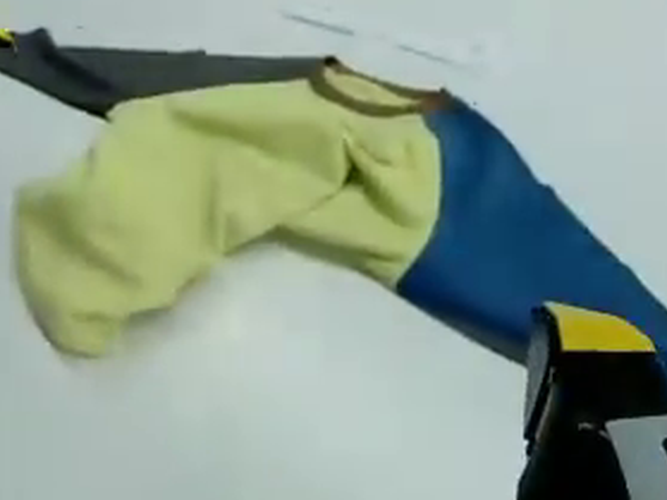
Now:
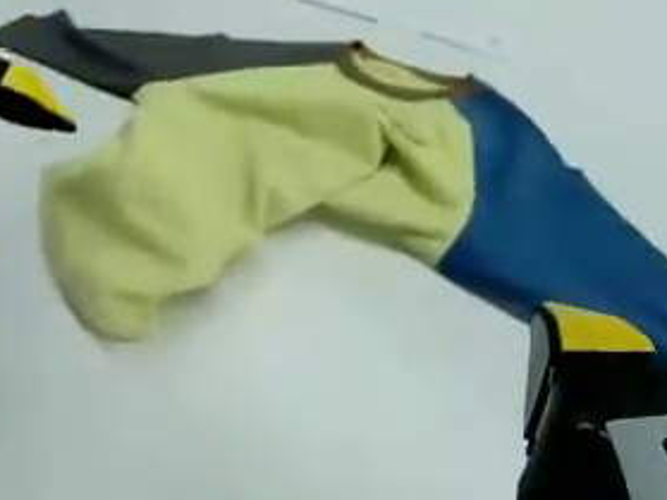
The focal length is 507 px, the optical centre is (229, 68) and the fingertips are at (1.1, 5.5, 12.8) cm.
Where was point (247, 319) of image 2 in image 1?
[210, 337]
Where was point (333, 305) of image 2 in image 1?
[289, 326]
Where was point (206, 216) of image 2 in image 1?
[166, 239]
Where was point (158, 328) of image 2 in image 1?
[121, 346]
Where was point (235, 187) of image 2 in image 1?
[196, 210]
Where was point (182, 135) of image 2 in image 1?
[150, 156]
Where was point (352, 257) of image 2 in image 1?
[312, 278]
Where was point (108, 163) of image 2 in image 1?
[73, 189]
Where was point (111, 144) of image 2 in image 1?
[78, 167]
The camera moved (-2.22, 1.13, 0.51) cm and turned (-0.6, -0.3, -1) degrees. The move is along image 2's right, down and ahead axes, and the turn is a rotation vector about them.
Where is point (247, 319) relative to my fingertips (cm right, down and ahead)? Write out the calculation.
Match in image 1: (210, 337)
Lens distortion: too large to triangulate
Estimated depth: about 22.2 cm
Right of the camera: about 0.9 cm
Down from the camera: about 12.0 cm
From the fingertips = (right, down, depth) - fingertips = (0.9, 12.0, 22.2) - (1.1, 5.5, 12.8) = (-0.2, 6.5, 9.4) cm
Would the fingertips close on that exact spot? no
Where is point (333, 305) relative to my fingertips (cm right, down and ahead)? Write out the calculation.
Match in image 1: (289, 326)
Lens distortion: too large to triangulate
Estimated depth: about 22.2 cm
Right of the camera: about 5.0 cm
Down from the camera: about 11.4 cm
From the fingertips = (right, down, depth) - fingertips = (5.0, 11.4, 22.2) - (1.1, 5.5, 12.8) = (3.9, 5.9, 9.4) cm
Would the fingertips close on that exact spot? no
